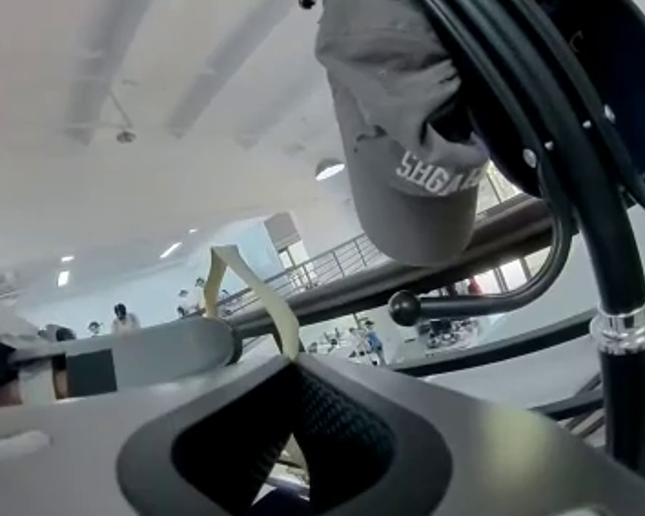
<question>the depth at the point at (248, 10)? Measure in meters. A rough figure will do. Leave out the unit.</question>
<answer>2.1</answer>
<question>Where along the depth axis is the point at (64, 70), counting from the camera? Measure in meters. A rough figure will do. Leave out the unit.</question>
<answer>1.6</answer>
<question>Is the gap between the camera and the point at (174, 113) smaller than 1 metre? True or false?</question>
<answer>false</answer>
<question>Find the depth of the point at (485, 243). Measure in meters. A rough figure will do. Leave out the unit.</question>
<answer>0.4</answer>
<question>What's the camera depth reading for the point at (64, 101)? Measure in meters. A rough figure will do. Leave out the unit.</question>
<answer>1.9</answer>
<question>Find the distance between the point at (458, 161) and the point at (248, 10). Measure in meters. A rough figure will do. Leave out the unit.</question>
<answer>3.3</answer>
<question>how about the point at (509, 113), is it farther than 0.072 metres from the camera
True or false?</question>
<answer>true</answer>
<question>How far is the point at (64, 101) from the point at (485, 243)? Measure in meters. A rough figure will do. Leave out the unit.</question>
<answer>3.6</answer>
